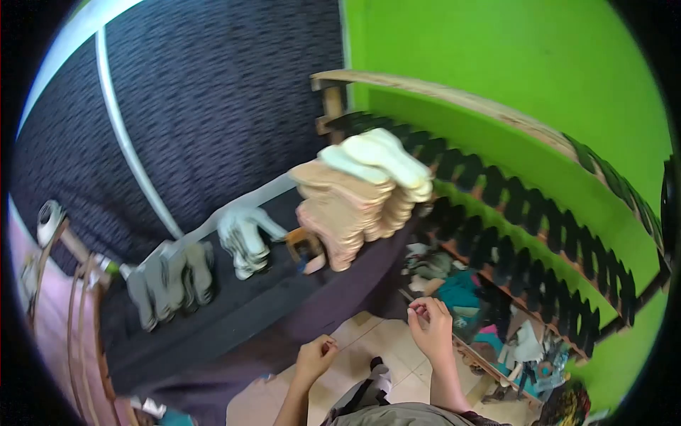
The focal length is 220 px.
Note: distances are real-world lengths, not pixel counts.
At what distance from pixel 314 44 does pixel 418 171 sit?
2.474 feet

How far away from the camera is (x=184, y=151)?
0.654 m

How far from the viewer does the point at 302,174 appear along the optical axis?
577mm

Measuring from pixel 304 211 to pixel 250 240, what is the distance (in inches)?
7.66

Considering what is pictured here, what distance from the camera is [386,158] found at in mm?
563

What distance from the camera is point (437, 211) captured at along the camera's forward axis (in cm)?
81.9

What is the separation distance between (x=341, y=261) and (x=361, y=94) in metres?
0.966

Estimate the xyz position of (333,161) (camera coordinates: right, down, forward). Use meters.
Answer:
(-0.032, -0.133, 0.582)

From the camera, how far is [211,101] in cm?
64.3

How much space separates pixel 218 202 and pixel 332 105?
0.691 metres

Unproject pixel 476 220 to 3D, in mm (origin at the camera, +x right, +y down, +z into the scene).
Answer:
(544, 40, 793)

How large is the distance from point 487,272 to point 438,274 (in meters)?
0.276

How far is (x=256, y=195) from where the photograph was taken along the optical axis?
0.933 metres

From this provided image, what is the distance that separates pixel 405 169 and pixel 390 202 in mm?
116

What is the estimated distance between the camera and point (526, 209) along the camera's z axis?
44.2cm

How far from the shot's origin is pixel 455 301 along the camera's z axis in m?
0.725

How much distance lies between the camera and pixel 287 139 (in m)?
0.949

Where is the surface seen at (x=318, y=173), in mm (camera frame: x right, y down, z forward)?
(-73, -98, 567)
